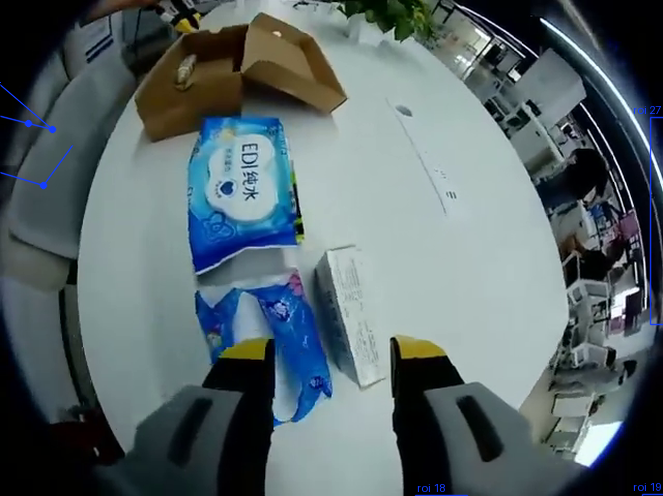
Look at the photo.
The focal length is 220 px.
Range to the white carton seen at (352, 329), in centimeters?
16

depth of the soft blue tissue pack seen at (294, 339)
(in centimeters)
15

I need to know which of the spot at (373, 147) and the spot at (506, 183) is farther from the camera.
spot at (506, 183)

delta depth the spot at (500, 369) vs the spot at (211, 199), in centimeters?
6

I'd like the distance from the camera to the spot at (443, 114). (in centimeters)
44

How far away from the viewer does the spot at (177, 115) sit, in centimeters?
20

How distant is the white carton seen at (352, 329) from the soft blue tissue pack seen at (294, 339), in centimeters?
4

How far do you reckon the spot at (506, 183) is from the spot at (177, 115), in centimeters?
71

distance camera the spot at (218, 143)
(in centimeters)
21

